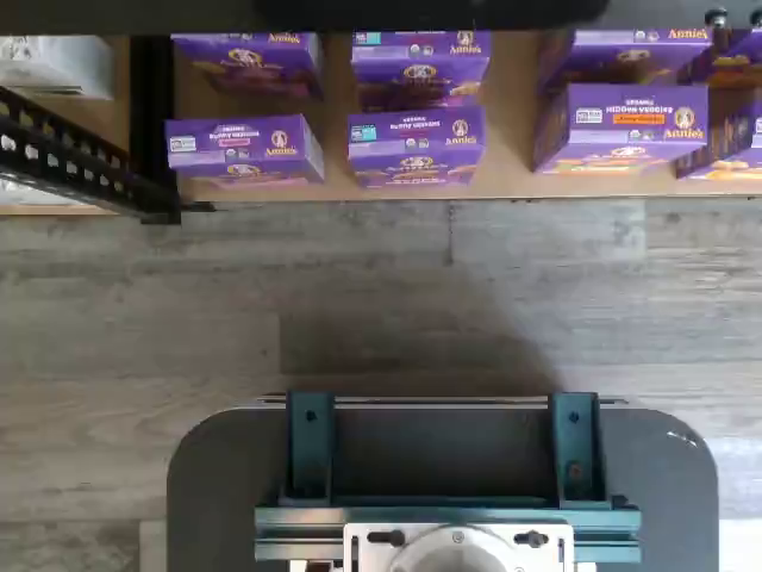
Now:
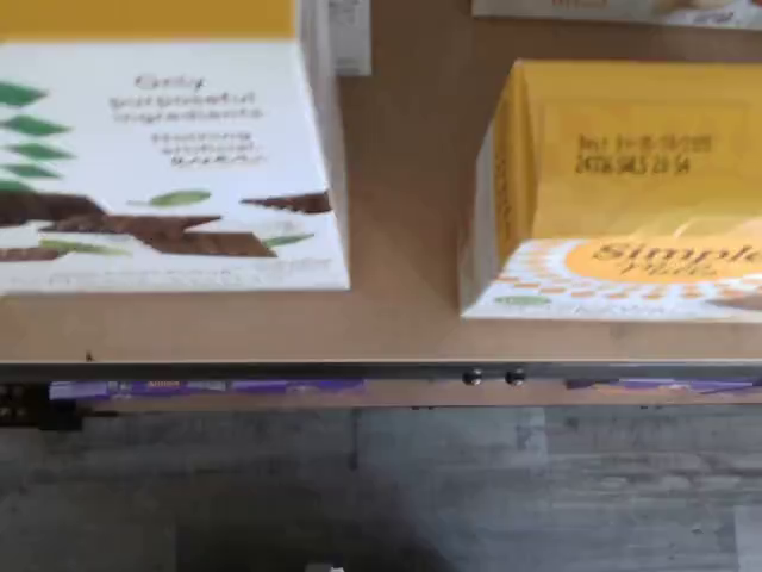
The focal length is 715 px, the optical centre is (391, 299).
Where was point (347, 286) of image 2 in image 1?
out of view
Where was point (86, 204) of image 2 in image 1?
out of view
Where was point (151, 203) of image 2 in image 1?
out of view
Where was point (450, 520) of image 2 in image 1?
[545, 312]
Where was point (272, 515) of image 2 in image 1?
[369, 306]
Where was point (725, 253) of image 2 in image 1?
out of view
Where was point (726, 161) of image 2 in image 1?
out of view
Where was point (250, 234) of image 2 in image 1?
out of view
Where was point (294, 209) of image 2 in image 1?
out of view
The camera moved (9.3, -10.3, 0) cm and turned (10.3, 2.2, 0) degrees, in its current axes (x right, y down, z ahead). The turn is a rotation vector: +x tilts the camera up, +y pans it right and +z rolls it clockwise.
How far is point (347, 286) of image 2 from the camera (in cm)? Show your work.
Same point in image 1: out of view, so can't triangulate
Depth by eye ≈ 29.4 cm
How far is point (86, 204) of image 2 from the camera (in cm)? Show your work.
Same point in image 1: out of view, so can't triangulate
Depth by eye ≈ 17.1 cm
